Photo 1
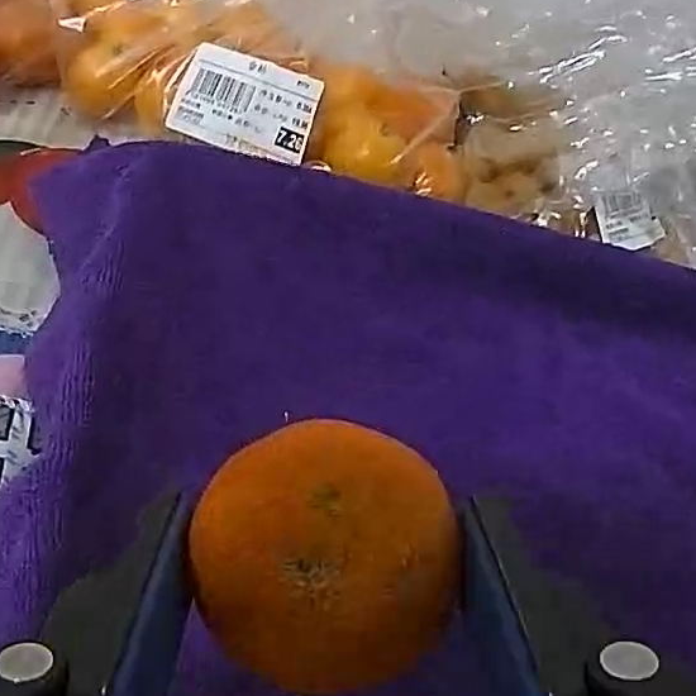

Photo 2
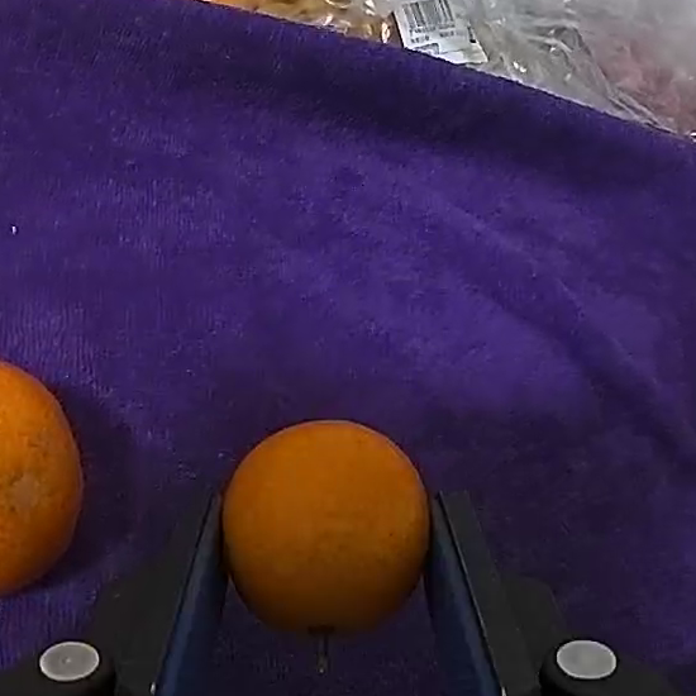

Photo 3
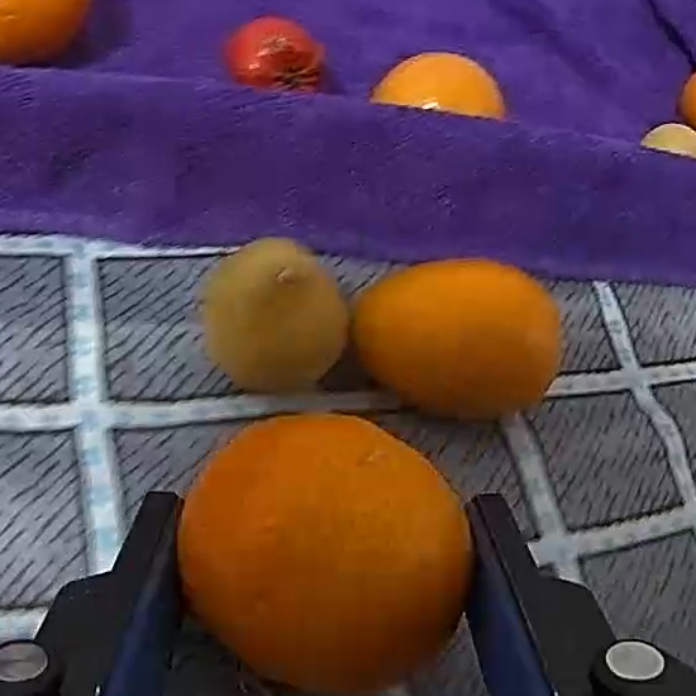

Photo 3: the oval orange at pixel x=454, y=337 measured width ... 4.2 centimetres.
